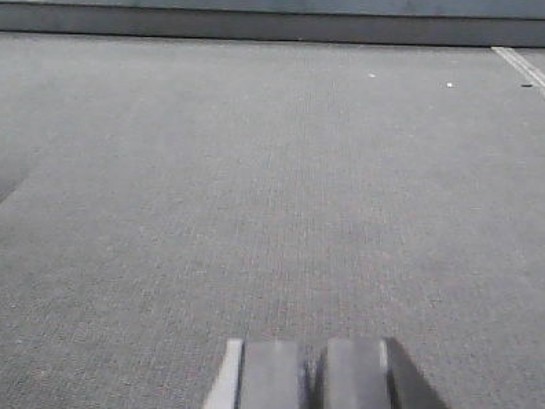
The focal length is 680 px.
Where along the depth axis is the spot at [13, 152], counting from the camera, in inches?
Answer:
Around 23.3 in
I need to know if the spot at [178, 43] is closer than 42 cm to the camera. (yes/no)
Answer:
No
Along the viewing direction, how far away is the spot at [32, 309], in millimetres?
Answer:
Around 379 mm
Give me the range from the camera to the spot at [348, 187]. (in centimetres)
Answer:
Around 52.4 cm
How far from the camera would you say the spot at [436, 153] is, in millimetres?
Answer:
Around 595 mm
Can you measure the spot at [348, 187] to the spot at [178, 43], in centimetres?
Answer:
Around 52.4 cm
